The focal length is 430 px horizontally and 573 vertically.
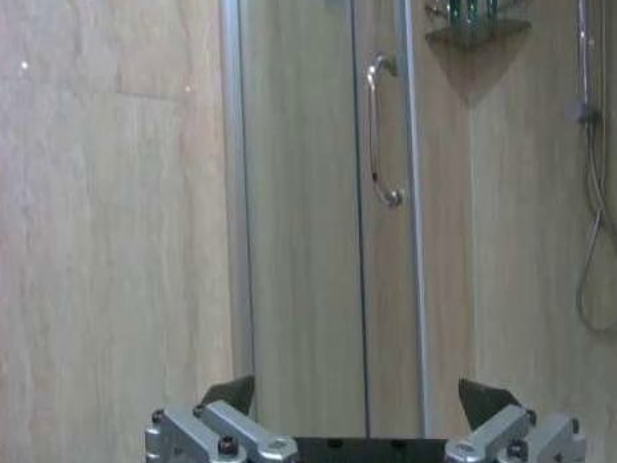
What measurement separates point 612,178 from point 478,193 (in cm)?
38.4

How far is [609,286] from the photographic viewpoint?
3.484ft

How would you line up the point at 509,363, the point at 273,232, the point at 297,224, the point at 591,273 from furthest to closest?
the point at 509,363 → the point at 591,273 → the point at 273,232 → the point at 297,224

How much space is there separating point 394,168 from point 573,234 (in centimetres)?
80.9

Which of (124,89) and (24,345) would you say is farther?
(124,89)

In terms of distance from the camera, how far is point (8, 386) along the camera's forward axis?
0.720 metres

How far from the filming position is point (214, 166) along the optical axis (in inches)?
35.80

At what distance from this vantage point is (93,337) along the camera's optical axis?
785 millimetres

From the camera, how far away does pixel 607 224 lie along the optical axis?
3.500 ft

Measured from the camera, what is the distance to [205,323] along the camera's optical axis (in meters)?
0.892

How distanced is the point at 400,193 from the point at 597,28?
84.4 cm

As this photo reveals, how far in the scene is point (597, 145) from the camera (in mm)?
1078

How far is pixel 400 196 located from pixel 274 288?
13.61 inches

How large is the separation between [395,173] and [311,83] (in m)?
0.210

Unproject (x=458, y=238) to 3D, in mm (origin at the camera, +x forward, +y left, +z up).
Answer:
(1345, -472, -18)

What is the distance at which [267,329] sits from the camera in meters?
0.877

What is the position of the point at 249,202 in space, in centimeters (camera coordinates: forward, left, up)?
(91.7, 12.2, 4.4)

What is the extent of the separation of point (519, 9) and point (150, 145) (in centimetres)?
104.3

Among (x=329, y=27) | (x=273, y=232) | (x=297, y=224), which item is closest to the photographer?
(x=329, y=27)

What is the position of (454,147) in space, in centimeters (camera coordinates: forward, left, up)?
(134.3, -45.7, 19.8)

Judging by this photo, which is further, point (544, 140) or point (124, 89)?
point (544, 140)

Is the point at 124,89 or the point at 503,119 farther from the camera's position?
the point at 503,119

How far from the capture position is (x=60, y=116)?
2.521 ft
